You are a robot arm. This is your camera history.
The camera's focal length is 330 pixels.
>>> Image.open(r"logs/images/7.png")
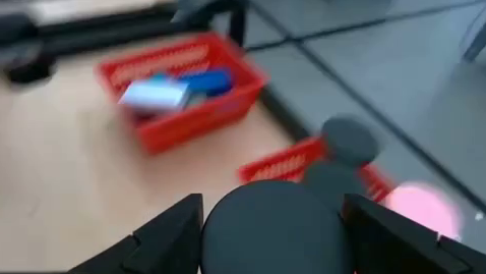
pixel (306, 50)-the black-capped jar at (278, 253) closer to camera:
The black-capped jar at (278, 253).
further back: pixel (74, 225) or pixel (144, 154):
Pixel (144, 154).
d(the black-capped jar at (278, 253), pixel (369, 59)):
2.1 m.
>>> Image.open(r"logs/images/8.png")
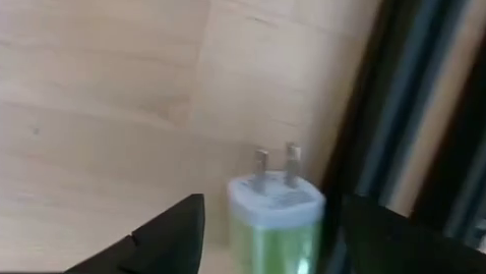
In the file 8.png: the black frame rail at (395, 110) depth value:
0.1 m.
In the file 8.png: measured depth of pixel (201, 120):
0.1 m.
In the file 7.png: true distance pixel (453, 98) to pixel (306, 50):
0.9 m.
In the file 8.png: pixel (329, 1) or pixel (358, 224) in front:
Pixel (358, 224).
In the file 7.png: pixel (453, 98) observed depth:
1.8 m.
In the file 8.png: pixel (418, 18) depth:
0.1 m.
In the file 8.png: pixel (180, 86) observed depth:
0.1 m.
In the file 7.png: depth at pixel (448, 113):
1.7 m.
